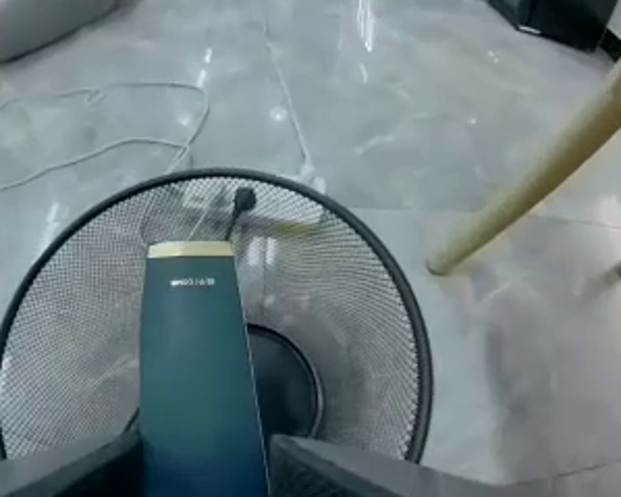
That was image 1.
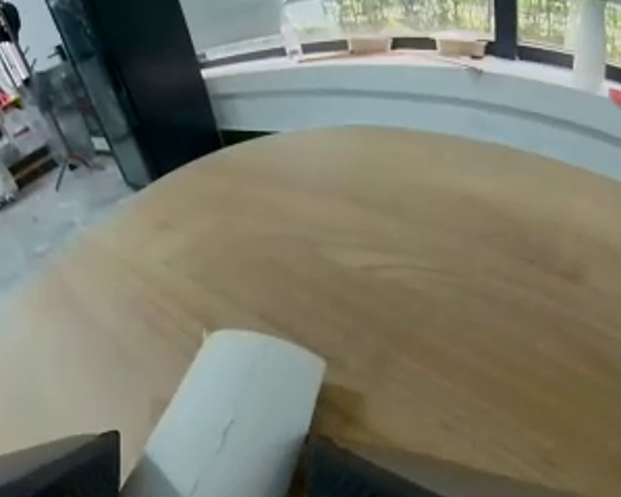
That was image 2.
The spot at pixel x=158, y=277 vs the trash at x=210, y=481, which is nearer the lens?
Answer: The trash at x=210, y=481 is in front.
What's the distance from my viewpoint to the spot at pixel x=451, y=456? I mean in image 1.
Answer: 34.0 cm, roughly.
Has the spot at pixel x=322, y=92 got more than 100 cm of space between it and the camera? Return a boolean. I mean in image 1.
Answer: False
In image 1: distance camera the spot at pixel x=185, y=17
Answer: Somewhere near 97.0 cm.
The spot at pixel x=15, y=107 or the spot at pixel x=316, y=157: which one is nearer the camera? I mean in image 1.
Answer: The spot at pixel x=316, y=157.
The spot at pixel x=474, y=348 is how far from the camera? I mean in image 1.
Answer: That's 41.4 cm.
